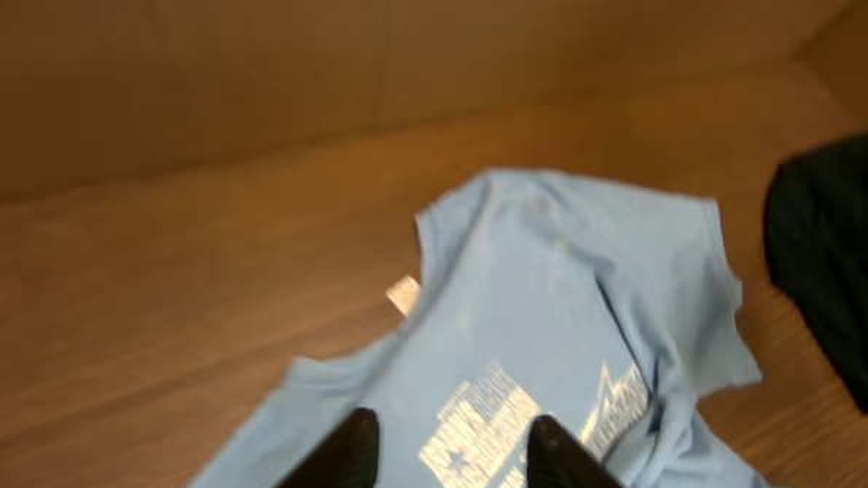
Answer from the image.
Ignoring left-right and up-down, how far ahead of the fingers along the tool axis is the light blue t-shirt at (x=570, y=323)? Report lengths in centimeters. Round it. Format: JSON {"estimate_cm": 27}
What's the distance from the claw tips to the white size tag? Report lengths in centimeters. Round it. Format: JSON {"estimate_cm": 28}
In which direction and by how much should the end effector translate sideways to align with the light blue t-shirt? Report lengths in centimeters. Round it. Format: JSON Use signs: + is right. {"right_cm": 9}
